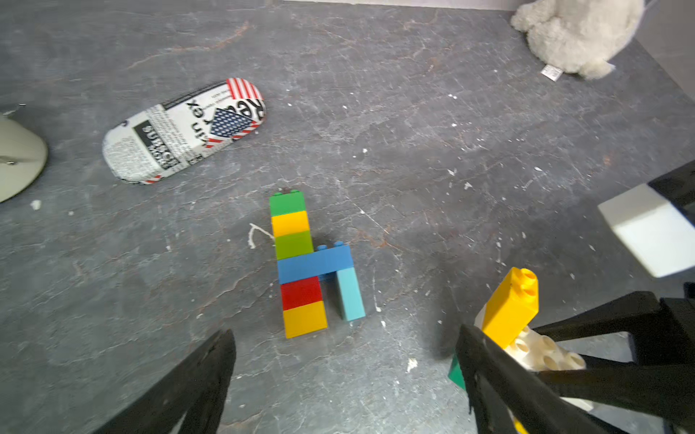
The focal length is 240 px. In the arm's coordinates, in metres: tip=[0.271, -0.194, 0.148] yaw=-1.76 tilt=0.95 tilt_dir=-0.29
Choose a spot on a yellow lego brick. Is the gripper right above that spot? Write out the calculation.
Yellow lego brick: at (305, 318)
Where the gripper would land: (326, 343)
Error right in the image ≈ -0.018 m
Error up in the image ≈ 0.017 m
Image right, in the arm's axes = (cos(yaw), sin(yaw)) = (cos(-1.76), sin(-1.76)) = (-0.188, -0.982)
Image up, in the arm's axes = (-sin(yaw), cos(yaw)) = (0.982, -0.188)
Move = error right × image right + error up × image up = -0.018 × (-0.188, -0.982) + 0.017 × (0.982, -0.188) = (0.020, 0.014) m
New position = tip + move = (0.271, -0.194) + (0.020, 0.014) = (0.291, -0.180) m
Distance to move = √(0.020² + 0.014²) = 0.024 m
Lined up (within 0.02 m)? 0.024 ≥ 0.02, so no
